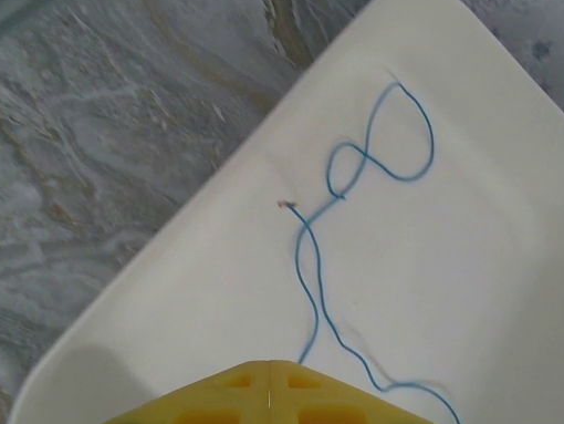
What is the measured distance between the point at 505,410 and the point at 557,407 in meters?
0.034

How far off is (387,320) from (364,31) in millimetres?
192

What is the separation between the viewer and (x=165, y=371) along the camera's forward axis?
0.246 metres

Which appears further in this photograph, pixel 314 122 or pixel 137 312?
pixel 314 122

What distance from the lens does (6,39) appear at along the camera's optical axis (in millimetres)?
255

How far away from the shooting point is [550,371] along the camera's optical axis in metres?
0.291

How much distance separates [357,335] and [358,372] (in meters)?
0.024

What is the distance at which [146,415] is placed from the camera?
0.066 m

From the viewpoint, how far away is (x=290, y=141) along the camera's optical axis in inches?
11.74

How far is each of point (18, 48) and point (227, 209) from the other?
0.526ft

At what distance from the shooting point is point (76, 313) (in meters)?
0.238

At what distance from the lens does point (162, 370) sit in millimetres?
246

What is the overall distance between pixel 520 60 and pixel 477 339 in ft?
0.680

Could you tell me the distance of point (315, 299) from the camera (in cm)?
28.9

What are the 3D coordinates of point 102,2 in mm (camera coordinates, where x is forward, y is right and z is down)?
(282, -119, -138)

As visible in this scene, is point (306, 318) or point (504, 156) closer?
point (306, 318)

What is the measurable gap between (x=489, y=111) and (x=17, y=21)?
1.070 ft

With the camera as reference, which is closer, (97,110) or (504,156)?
(97,110)

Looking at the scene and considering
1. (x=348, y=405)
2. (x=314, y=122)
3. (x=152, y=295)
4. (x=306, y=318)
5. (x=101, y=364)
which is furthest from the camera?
(x=314, y=122)

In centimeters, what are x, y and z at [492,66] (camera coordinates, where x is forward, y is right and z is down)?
(30.3, 14.4, -9.9)

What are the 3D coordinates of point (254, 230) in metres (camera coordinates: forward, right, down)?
(0.282, -0.018, 0.012)

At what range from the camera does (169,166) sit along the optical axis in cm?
27.6

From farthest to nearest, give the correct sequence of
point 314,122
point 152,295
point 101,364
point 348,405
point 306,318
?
point 314,122
point 306,318
point 152,295
point 101,364
point 348,405
